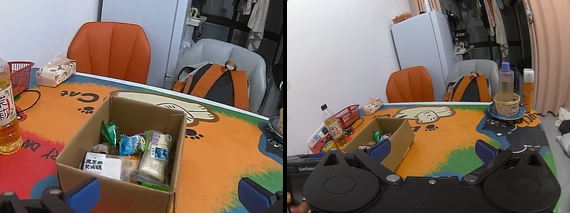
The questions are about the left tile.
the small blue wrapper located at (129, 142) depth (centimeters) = 36.9
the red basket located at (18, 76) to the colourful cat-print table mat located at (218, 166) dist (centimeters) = 62.2
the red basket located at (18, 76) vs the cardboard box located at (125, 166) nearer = cardboard box
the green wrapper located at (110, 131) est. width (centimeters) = 3.7
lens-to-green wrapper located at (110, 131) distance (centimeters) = 38.4
